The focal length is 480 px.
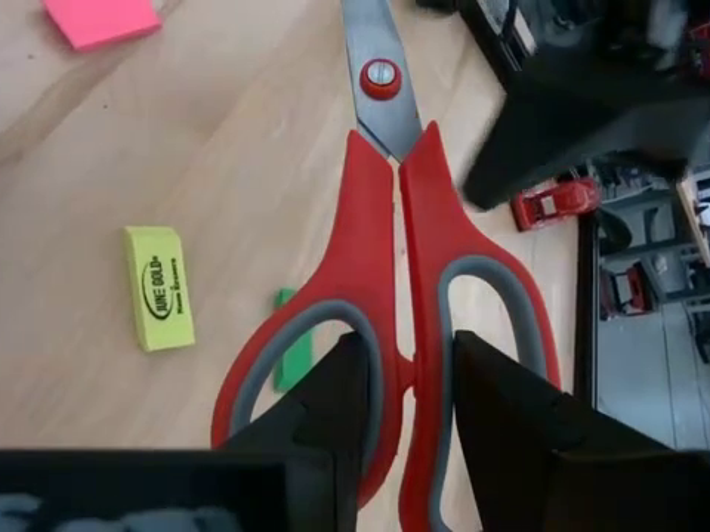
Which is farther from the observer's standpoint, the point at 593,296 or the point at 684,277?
the point at 684,277

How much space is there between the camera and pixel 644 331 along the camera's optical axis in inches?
136.81

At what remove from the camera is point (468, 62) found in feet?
1.531

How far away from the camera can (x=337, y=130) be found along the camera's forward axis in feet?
0.973

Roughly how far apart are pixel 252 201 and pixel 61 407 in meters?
0.120

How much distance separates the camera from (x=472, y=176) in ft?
0.463

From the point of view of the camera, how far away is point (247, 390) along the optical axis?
0.314ft

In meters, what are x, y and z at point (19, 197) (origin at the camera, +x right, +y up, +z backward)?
(-0.113, 0.023, -0.162)

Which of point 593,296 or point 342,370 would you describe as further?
point 593,296

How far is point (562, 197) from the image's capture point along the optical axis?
0.459 m

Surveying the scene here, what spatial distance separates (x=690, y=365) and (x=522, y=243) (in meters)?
3.764

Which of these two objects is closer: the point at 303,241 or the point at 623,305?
the point at 303,241

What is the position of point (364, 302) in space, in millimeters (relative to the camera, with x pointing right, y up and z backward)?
(2, -8, -102)

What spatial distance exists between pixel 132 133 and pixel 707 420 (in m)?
4.143

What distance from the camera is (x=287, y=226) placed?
0.249 metres

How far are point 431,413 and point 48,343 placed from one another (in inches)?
5.28

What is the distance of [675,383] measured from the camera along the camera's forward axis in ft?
10.997
